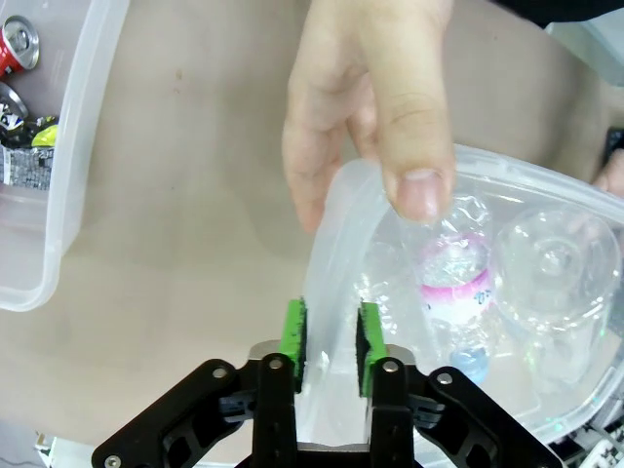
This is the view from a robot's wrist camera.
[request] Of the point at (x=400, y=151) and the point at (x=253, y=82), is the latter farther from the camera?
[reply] Yep
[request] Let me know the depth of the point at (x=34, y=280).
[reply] Around 10.4 in
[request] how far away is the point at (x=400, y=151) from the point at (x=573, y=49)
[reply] Around 16.4 in
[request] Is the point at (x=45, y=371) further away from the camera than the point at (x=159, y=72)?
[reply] Yep
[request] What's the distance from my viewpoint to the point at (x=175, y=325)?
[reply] Around 12.2 in
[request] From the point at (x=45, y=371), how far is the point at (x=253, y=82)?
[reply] Around 14.6 in
